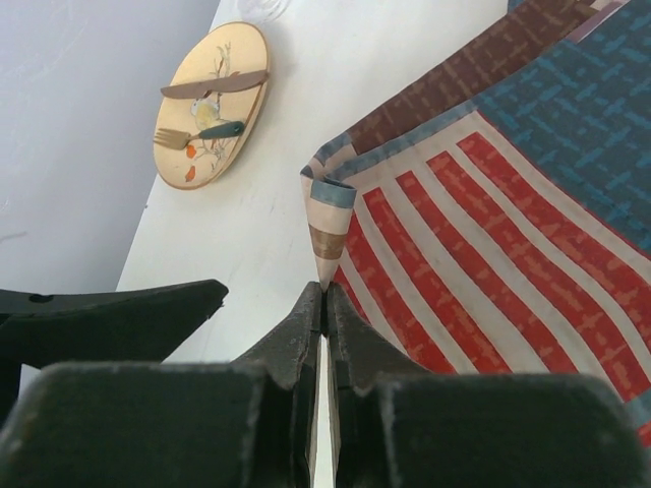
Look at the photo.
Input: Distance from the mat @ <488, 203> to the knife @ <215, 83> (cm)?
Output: 34.8
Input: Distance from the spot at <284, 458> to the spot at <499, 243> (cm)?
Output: 20.4
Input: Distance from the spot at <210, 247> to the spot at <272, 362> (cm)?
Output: 36.7
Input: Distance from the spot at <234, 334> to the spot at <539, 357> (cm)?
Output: 26.2
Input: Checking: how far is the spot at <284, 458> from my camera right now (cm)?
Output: 4.7
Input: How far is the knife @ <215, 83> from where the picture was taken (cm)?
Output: 44.6
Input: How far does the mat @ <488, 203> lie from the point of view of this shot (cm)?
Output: 22.8
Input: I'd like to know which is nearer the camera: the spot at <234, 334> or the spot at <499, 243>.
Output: spot at <499, 243>
